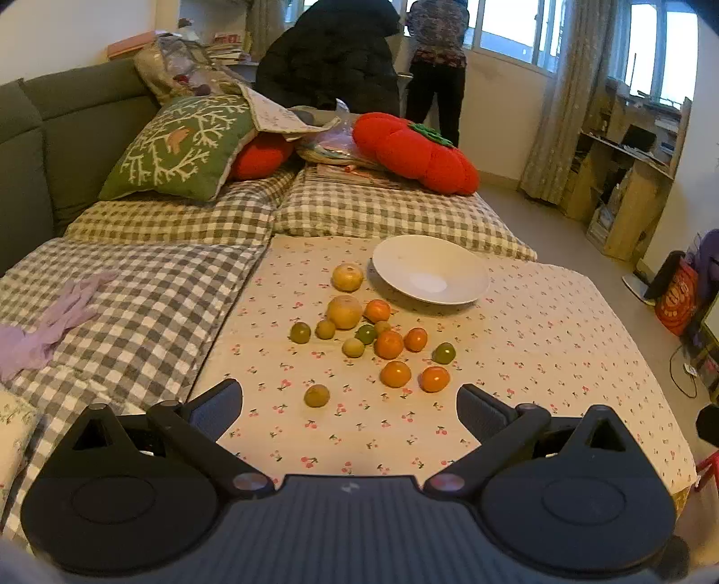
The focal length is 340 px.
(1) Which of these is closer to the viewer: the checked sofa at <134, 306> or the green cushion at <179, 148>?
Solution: checked sofa
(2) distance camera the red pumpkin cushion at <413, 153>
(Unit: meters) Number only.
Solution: 0.727
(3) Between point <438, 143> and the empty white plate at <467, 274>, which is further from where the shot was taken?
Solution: point <438, 143>
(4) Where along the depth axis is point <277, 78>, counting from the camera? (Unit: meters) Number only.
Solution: 1.117
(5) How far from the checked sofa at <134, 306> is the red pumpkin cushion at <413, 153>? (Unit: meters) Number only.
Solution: 0.668
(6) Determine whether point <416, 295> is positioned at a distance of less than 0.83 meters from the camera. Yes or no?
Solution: yes
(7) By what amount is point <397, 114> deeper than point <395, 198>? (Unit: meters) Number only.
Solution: 0.442
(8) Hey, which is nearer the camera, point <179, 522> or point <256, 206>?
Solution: point <179, 522>
